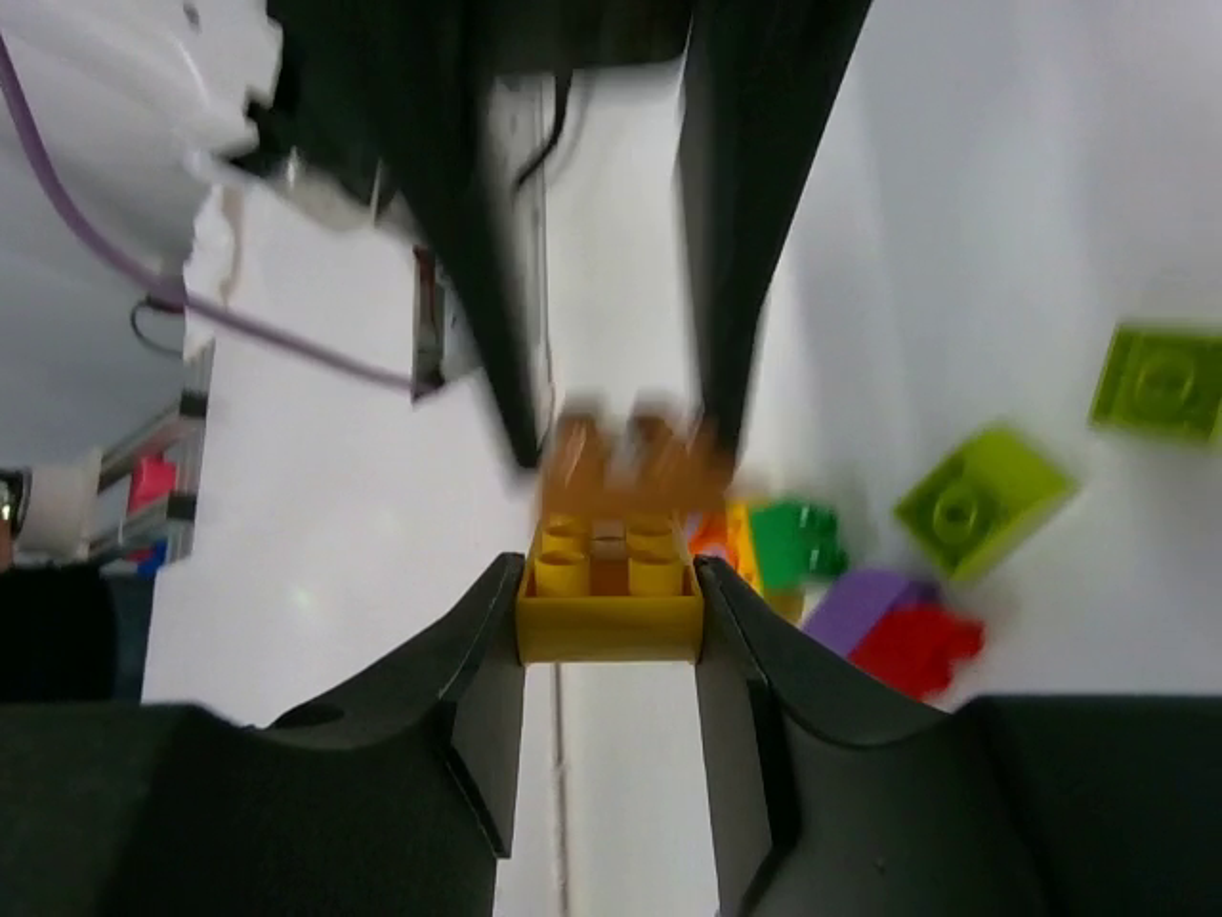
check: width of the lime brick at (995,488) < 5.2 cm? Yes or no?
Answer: Yes.
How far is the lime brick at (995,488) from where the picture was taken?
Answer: Approx. 23.6 cm.
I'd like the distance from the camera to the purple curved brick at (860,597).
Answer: Approx. 25.0 cm.
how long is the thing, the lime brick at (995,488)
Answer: Approx. 4.7 cm.
